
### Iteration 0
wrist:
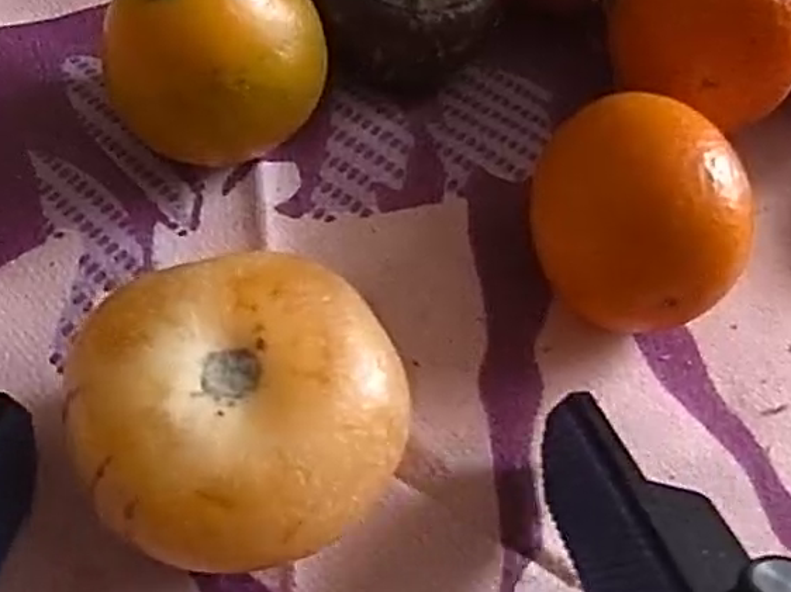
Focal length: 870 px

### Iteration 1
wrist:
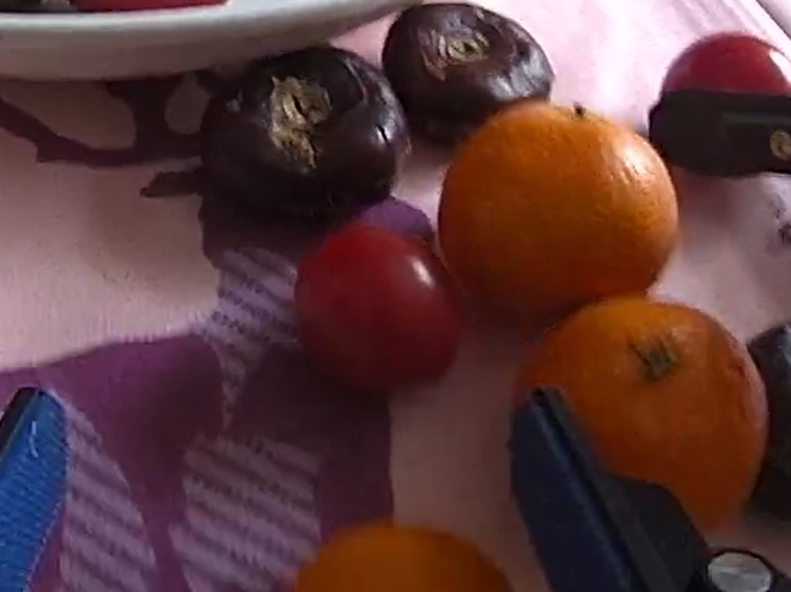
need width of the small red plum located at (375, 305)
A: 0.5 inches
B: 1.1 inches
B
